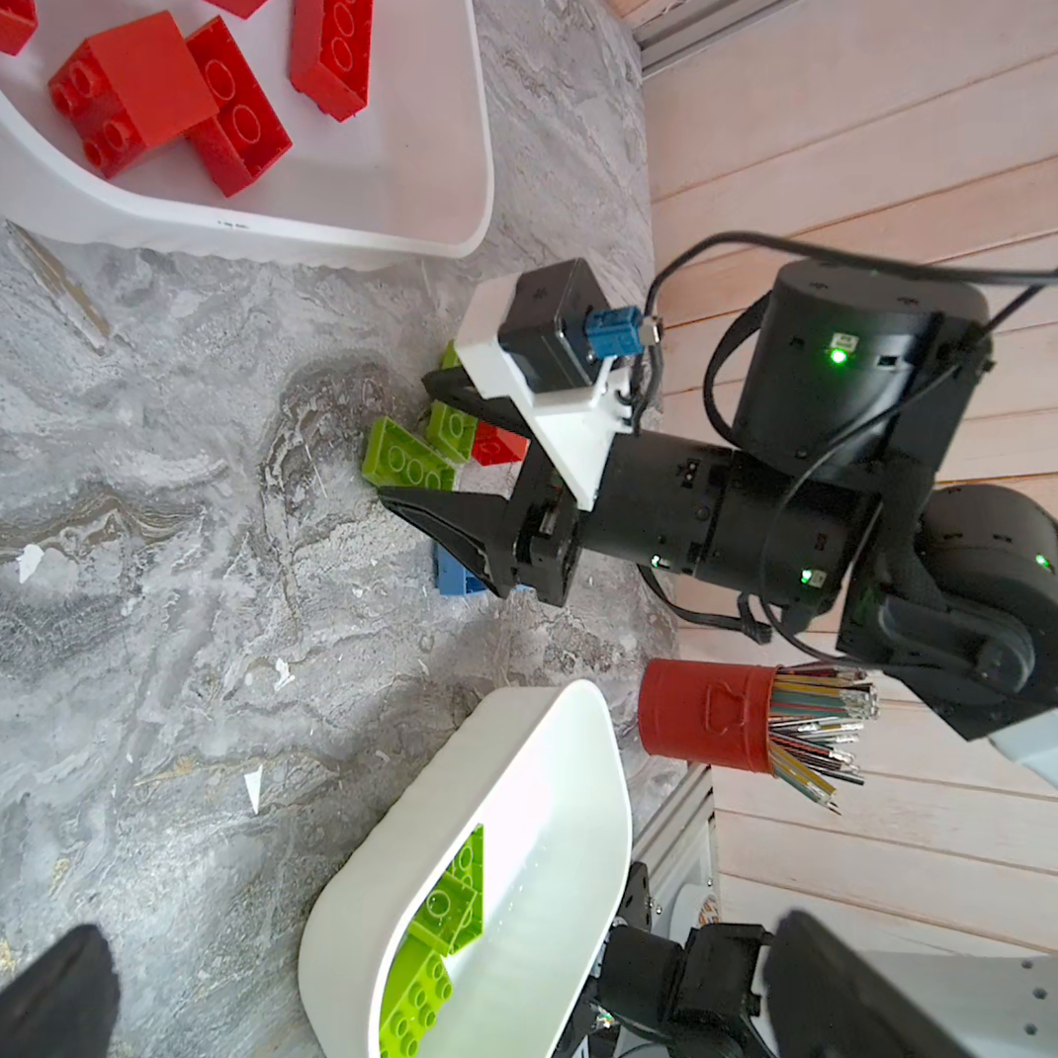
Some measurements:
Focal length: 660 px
> To set a cup down as far from the small red lego located at (x=329, y=68) as possible, which side of the image should it go on, left or right?
Right
> Would rotating the camera to the right push the small red lego located at (x=329, y=68) further from the centre of view?
Yes
